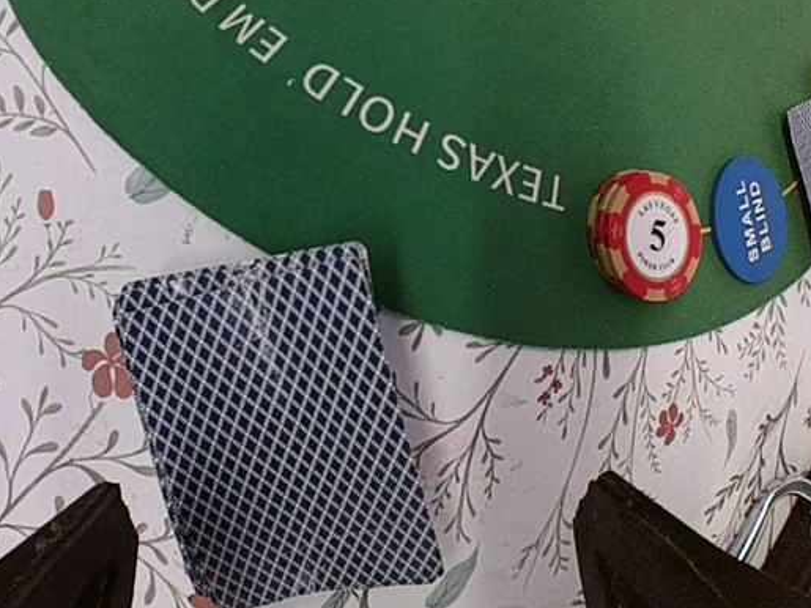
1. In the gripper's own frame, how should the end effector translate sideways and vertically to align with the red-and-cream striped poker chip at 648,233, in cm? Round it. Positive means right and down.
[+9, -3]
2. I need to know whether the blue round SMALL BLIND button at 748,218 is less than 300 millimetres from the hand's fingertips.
yes
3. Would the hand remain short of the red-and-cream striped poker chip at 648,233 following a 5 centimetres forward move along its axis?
yes
